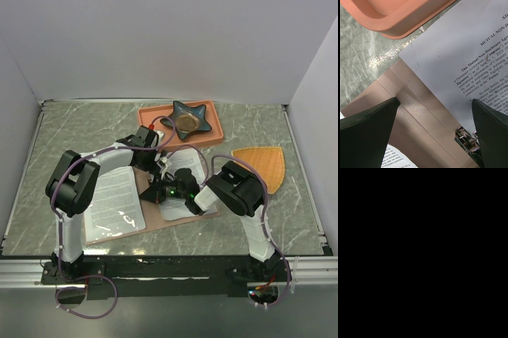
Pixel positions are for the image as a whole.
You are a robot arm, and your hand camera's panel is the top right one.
In order to align with the agreement sheet at [495, 52], should the arm translate left or right? Return JSON.
Answer:
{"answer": "right"}
For alignment with the silver clip at [468, 142], would you move the gripper left or right? Return JSON.
Answer:
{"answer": "right"}
how far in front of the tool tip is the agreement sheet at [495, 52], along the approach
Report lengths in m. Return JSON.
Answer:
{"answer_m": 0.029}
